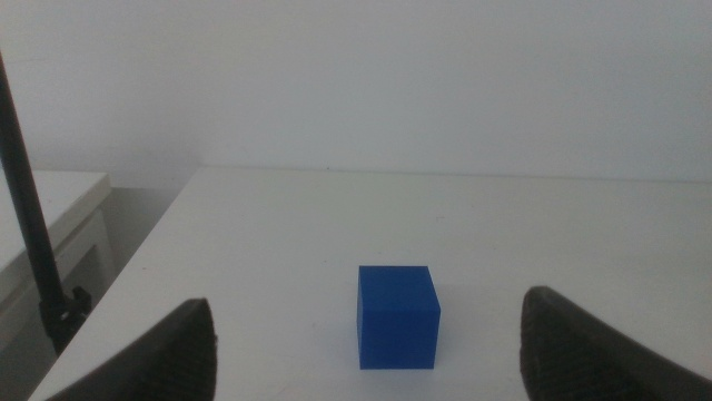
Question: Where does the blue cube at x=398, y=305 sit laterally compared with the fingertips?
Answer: Close to 2.3cm to the right.

